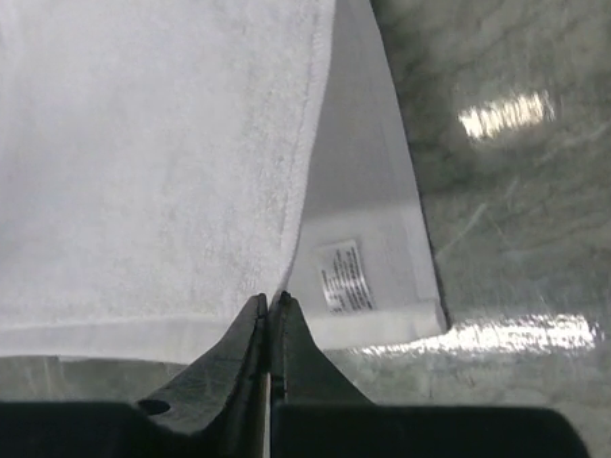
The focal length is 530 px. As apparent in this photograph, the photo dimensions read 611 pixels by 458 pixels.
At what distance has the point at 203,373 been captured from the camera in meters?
0.090

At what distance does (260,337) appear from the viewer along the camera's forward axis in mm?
111

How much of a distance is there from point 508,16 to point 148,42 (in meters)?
0.186

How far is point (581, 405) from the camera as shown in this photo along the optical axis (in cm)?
19.2

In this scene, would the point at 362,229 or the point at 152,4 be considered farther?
the point at 152,4

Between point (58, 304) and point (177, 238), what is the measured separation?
0.308 feet

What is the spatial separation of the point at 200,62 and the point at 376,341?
15.9 cm

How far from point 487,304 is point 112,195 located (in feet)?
0.686

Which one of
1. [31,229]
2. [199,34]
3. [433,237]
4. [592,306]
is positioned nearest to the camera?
[592,306]

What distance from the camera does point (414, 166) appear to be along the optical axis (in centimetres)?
21.8

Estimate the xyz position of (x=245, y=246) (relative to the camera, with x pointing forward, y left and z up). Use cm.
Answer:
(24.1, 2.7, -0.8)

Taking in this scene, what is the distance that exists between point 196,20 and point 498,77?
14.9 cm

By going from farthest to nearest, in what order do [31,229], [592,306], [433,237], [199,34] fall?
[31,229]
[199,34]
[433,237]
[592,306]

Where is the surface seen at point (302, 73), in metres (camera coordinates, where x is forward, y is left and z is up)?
(0.225, 0.002, 0.065)

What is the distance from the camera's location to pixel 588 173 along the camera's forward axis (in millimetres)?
179

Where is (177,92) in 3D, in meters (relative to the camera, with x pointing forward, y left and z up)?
(0.274, 0.066, 0.070)

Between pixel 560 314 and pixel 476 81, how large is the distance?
90 mm

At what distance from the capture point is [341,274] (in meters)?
0.247

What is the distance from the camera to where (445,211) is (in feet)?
0.698

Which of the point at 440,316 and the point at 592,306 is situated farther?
the point at 440,316

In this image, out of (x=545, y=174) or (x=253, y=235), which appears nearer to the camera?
(x=545, y=174)

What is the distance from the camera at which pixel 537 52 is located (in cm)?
18.3

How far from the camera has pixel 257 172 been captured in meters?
0.240
